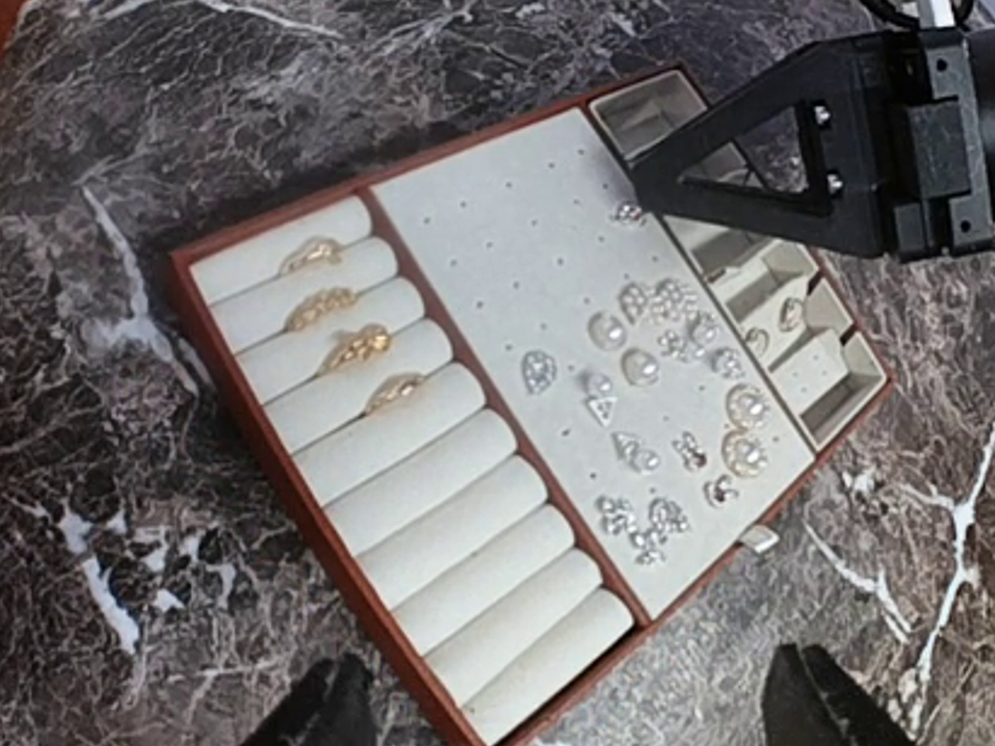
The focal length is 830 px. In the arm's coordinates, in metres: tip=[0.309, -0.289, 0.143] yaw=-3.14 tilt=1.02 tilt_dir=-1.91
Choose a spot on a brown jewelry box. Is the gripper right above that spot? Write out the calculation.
Brown jewelry box: pixel (446, 715)
Spot straight below the gripper: (337, 678)
Error right in the image ~ 0.023 m
Error up in the image ~ -0.008 m
Image right, in the arm's axes = (cos(yaw), sin(yaw)) = (cos(-3.14), sin(-3.14)) = (-1.000, -0.002)
Image up, in the arm's axes = (-sin(yaw), cos(yaw)) = (0.002, -1.000)
Move = error right * image right + error up * image up = 0.023 * (-1.000, -0.002) + (-0.008) * (0.002, -1.000) = (-0.023, 0.008) m
Target = tip + move = (0.309, -0.289) + (-0.023, 0.008) = (0.286, -0.281) m
Distance to move = sqrt((-0.023)**2 + 0.008**2) = 0.024 m
Lined up (within 0.02 m)? 0.024 >= 0.02, so no
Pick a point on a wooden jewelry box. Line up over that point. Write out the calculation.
Wooden jewelry box: pixel (521, 396)
Spot straight below the gripper: (337, 678)
Error right in the image ~ 0.042 m
Error up in the image ~ 0.080 m
Image right, in the arm's axes = (cos(yaw), sin(yaw)) = (cos(-3.14), sin(-3.14)) = (-1.000, -0.002)
Image up, in the arm's axes = (-sin(yaw), cos(yaw)) = (0.002, -1.000)
Move = error right * image right + error up * image up = 0.042 * (-1.000, -0.002) + 0.080 * (0.002, -1.000) = (-0.042, -0.080) m
Target = tip + move = (0.309, -0.289) + (-0.042, -0.080) = (0.267, -0.369) m
Distance to move = sqrt((-0.042)**2 + (-0.080)**2) = 0.090 m
Already lined up (within 0.02 m)? 0.090 >= 0.02, so no
